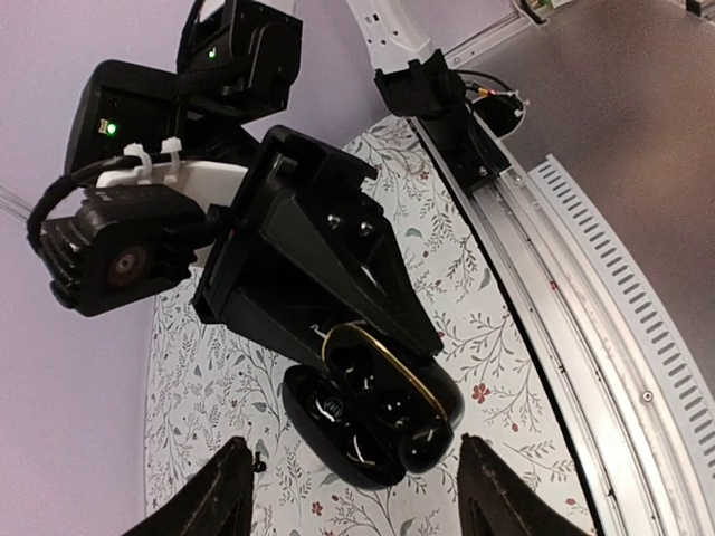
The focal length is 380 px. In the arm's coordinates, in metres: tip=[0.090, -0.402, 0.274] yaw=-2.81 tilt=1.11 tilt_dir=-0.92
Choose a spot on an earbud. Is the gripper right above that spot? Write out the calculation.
Earbud: at (422, 447)
Spot straight below the gripper: (391, 458)
Gap right in the picture ≈ 0.014 m
Gap up in the picture ≈ 0.003 m
Picture right, in the arm's axes = (cos(yaw), sin(yaw)) = (cos(-2.81), sin(-2.81)) = (-0.946, -0.326)
Picture up, in the arm's axes = (-sin(yaw), cos(yaw)) = (0.326, -0.946)
Move = gap right · picture right + gap up · picture up = 0.014 · (-0.946, -0.326) + 0.003 · (0.326, -0.946) = (-0.012, -0.007) m
Target = tip + move = (0.090, -0.402) + (-0.012, -0.007) = (0.078, -0.409) m
Distance to move = √((-0.012)² + (-0.007)²) = 0.014 m
Lined up (within 0.02 m)? 0.014 < 0.02, so yes
